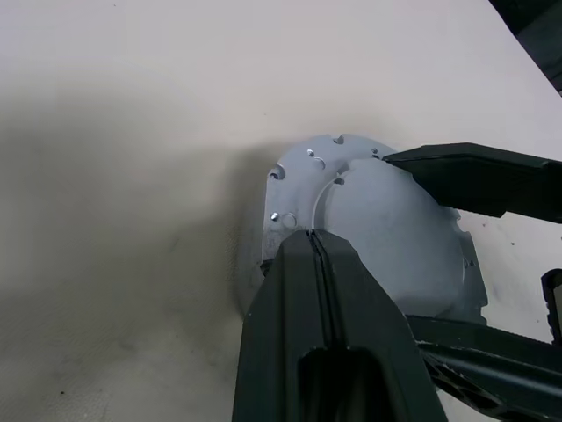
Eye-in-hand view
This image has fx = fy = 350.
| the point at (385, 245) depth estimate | 4.3 inches |
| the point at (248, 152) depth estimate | 5.6 inches |
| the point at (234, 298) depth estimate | 4.6 inches |
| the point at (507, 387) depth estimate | 3.2 inches |
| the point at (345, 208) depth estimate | 4.3 inches |
